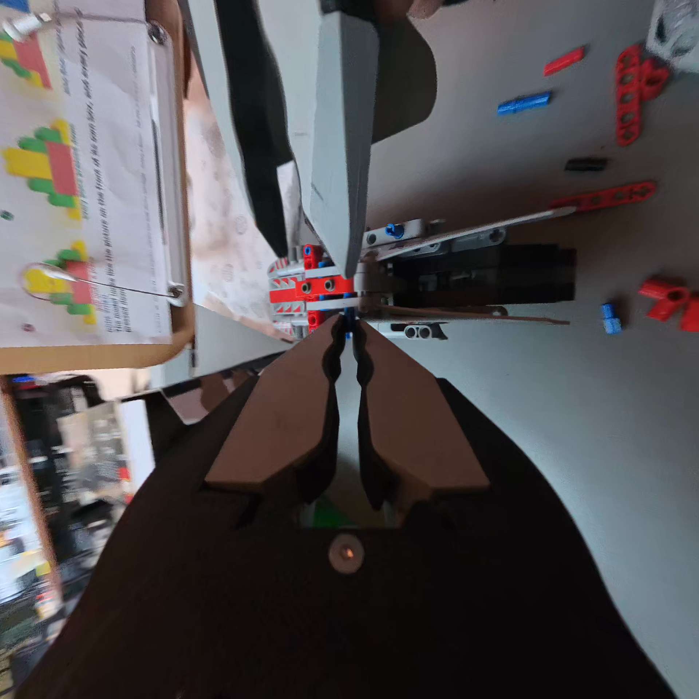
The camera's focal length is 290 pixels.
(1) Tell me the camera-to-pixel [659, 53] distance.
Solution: approximately 12.4 centimetres
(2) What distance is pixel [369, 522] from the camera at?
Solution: approximately 27.6 centimetres
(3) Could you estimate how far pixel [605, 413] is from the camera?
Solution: approximately 15.8 centimetres
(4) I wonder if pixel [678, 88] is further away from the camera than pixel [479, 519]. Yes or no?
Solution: yes
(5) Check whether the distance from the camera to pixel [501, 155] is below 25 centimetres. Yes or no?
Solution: yes
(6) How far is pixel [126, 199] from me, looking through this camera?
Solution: approximately 24.6 centimetres
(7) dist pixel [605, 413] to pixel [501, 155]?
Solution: approximately 15.4 centimetres
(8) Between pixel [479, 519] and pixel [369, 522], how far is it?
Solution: approximately 25.4 centimetres
